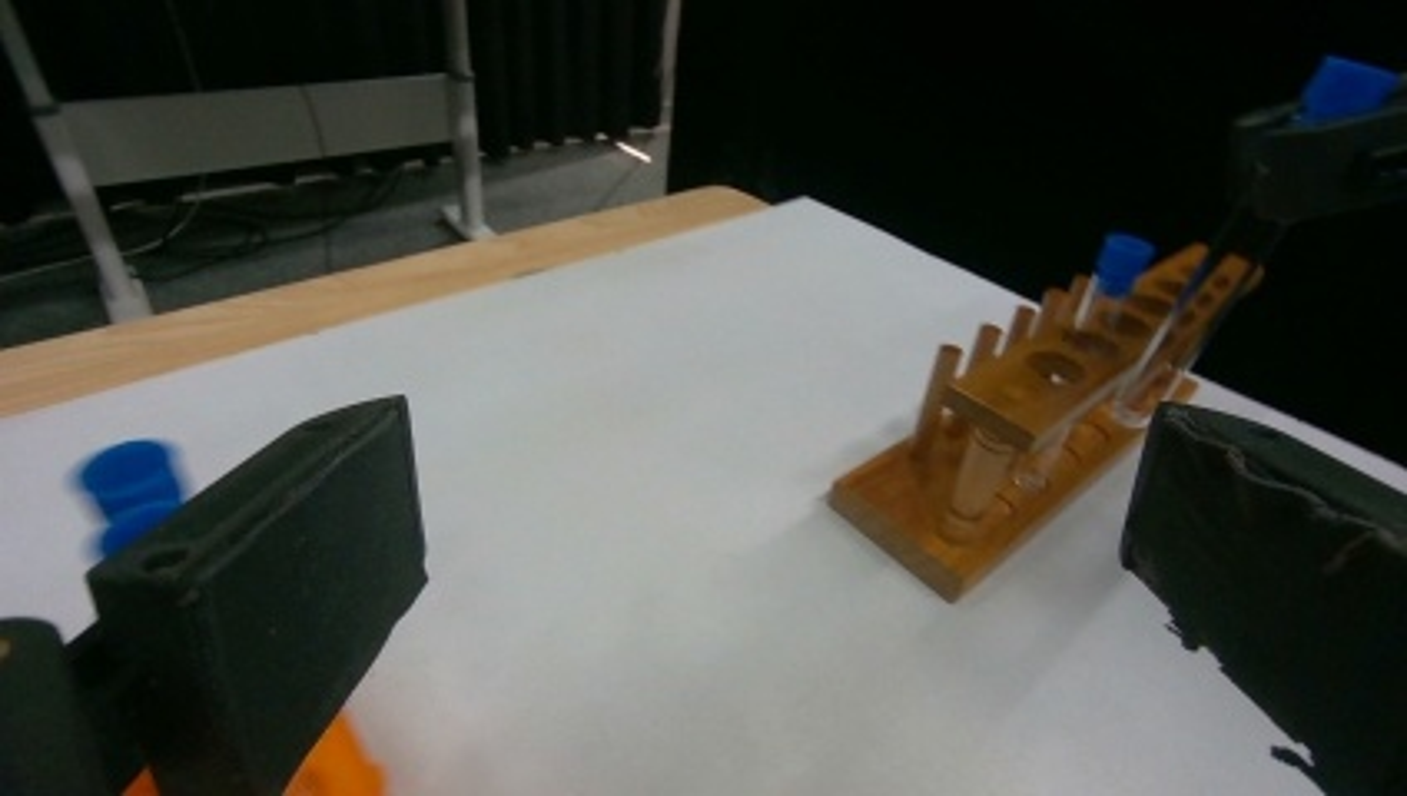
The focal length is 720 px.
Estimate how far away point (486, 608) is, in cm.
25.6
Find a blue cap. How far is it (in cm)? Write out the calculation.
Position in the image: (1352, 87)
Edges: (1350, 61), (1350, 114)
Apparent size = 114 − 61 = 53 px
Actual size ≈ 1.3 cm
Depth = focal length × actual size / apparent size = 720 × 1.3 / 53 = 17.7 cm
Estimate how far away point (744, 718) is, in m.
0.234
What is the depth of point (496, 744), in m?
0.218
